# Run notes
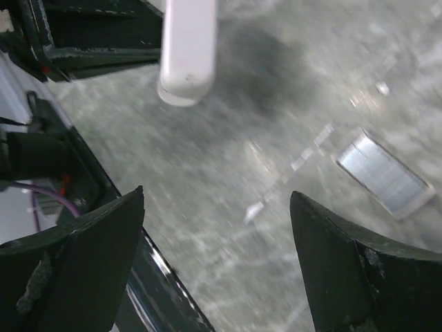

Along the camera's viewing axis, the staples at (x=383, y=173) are 19 cm out.
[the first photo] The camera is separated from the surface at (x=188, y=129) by 28 cm.
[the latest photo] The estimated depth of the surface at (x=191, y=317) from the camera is 28 cm.
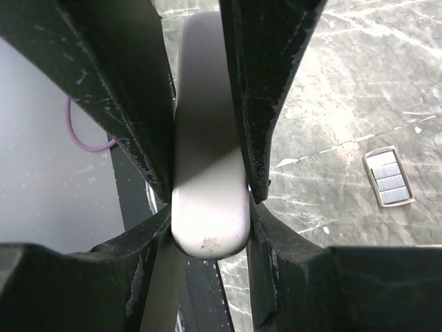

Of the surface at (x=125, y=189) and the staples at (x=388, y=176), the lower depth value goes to the staples at (x=388, y=176).
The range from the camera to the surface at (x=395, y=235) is 28 cm.
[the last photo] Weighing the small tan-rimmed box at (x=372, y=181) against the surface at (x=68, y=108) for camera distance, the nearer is the small tan-rimmed box at (x=372, y=181).
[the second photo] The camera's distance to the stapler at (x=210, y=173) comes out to 9 cm.
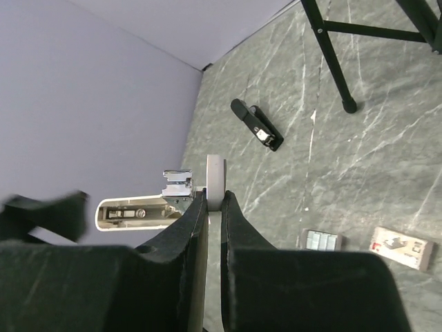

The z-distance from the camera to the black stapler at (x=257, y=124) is 53 cm.
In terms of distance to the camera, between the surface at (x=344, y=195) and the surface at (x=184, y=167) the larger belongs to the surface at (x=184, y=167).
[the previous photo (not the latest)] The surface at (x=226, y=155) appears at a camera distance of 10 cm.
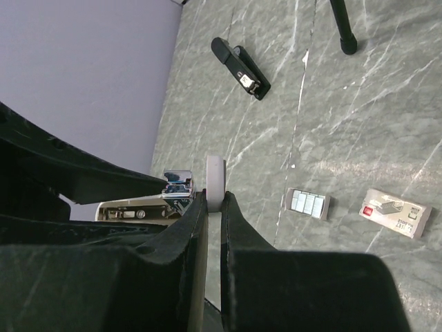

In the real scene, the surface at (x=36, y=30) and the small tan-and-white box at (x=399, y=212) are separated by 82 cm, point to point.
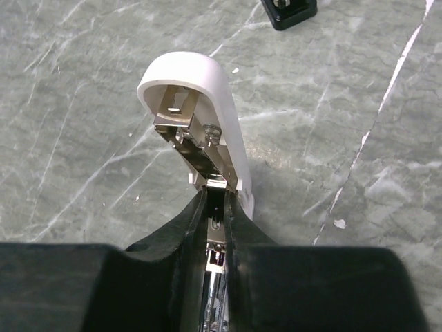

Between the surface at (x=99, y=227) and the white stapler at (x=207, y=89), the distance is 17 cm.
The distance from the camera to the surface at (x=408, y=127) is 17 cm.
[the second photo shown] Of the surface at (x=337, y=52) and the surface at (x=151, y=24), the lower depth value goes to the surface at (x=151, y=24).
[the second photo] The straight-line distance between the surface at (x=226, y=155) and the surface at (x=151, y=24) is 5 cm.
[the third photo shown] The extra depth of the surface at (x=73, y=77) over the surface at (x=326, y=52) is 44 cm.
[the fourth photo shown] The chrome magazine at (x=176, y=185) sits 16 cm from the camera.
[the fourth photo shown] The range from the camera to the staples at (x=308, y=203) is 34 cm.
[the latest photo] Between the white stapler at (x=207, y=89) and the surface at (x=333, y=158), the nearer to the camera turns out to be the white stapler at (x=207, y=89).
